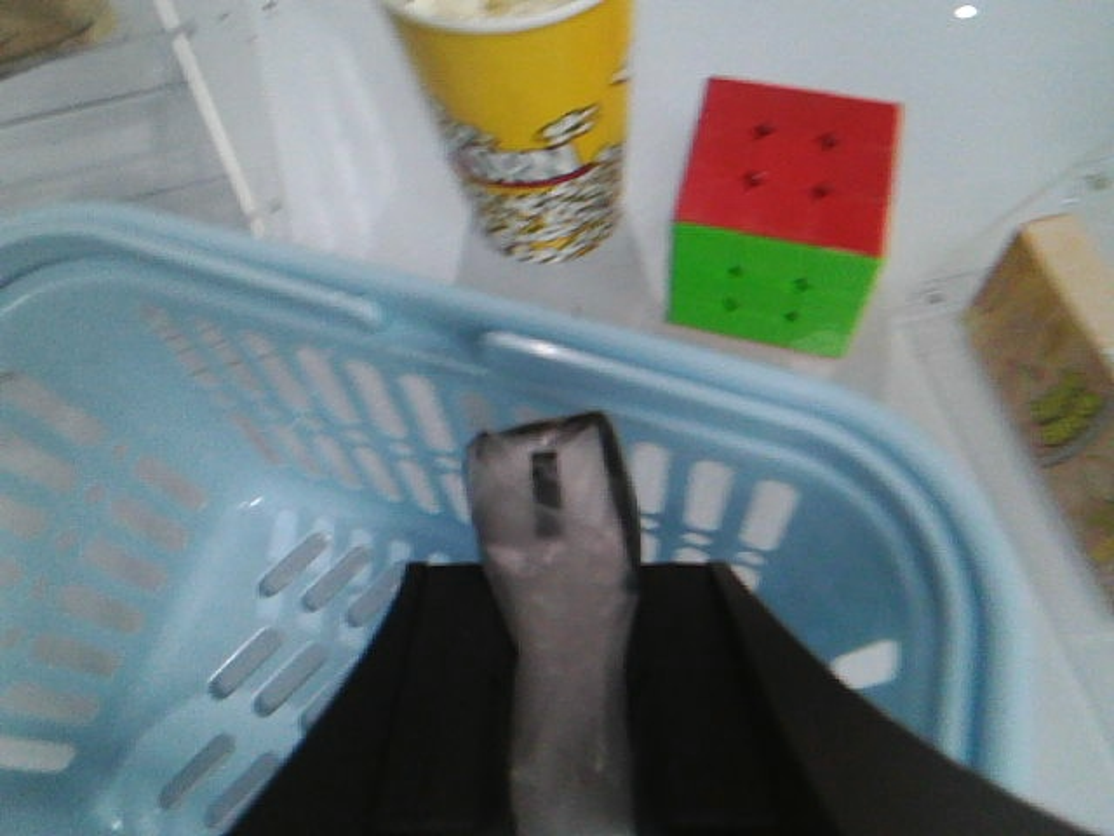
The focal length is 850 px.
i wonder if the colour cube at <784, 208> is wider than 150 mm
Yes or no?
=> no
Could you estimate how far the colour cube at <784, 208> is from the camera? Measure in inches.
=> 14.3 in
